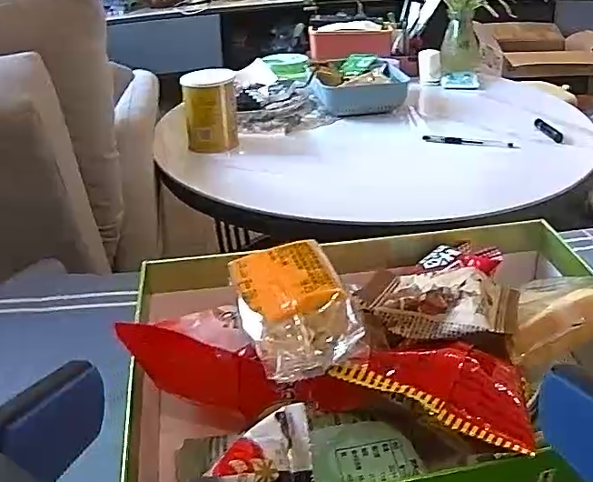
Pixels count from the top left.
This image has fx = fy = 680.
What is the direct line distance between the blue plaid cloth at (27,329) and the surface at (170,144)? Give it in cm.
67.1 centimeters
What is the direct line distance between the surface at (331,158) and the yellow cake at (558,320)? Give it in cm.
70.7 centimeters
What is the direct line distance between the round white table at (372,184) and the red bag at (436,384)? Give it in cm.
65.3 centimeters
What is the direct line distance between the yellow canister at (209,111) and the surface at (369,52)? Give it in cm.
48.6 centimeters
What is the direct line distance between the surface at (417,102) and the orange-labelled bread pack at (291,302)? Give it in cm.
101.8 centimeters
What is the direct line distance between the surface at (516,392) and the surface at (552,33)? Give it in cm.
251.9 centimeters
